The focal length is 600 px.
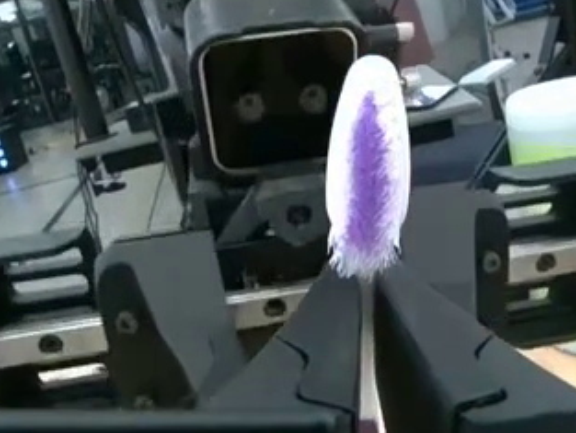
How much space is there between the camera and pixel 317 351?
7.2cm

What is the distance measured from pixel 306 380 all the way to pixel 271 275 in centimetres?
10.6

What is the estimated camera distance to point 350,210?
97mm

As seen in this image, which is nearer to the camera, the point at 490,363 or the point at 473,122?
the point at 490,363

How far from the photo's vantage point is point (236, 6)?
0.164m

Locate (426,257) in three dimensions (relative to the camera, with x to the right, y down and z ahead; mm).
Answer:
(34, 10, 145)

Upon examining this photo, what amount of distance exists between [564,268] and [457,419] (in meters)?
0.135

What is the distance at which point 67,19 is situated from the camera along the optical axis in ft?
3.807

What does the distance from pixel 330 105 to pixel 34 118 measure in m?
5.791

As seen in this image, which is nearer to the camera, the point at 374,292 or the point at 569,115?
the point at 374,292

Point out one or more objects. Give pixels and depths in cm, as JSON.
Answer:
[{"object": "toothbrush", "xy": [367, 183], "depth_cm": 9.6}]

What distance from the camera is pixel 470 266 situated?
146 mm

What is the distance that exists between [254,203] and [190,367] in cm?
5.1

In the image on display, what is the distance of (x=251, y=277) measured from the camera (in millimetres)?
170

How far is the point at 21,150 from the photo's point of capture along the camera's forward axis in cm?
546.1

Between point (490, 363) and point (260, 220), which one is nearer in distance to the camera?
point (490, 363)

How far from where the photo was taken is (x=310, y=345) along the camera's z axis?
0.073 metres

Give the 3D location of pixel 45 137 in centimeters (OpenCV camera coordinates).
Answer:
(-223.0, -73.2, 548.5)
